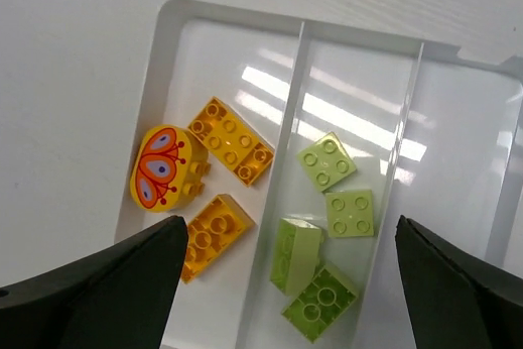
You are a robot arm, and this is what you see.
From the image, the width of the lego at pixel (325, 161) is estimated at 3 centimeters.
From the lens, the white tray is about 28 centimeters away.
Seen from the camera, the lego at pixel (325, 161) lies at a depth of 27 centimeters.
